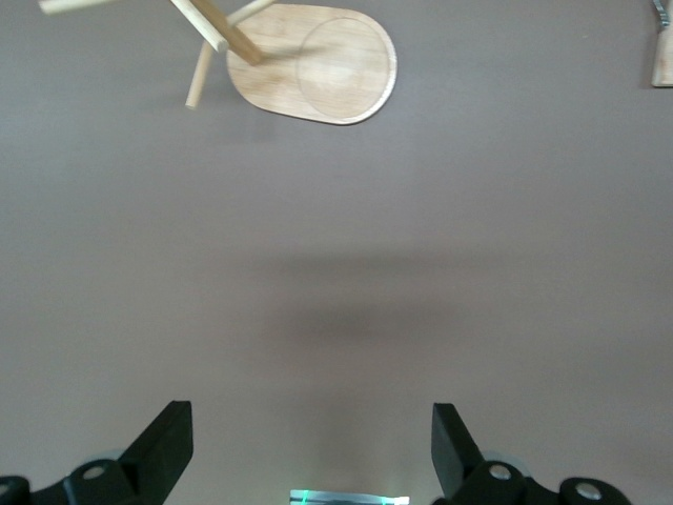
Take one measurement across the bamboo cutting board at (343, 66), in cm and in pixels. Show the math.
Real span: about 17.4 cm
Endpoints: (263, 52), (396, 76)
Span in pixels = sqrt((396 - 263)^2 + (76 - 52)^2) = 135 px
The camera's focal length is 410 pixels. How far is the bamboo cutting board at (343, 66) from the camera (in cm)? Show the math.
Depth = focal length * real span / span in pixels = 410 * 17.4 / 135 = 52.8 cm
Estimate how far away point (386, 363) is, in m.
0.615
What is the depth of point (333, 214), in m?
0.570
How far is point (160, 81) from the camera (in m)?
0.550
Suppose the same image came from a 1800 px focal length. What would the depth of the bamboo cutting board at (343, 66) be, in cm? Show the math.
Depth = focal length * real span / span in pixels = 1800 * 17.4 / 135 = 232.0 cm
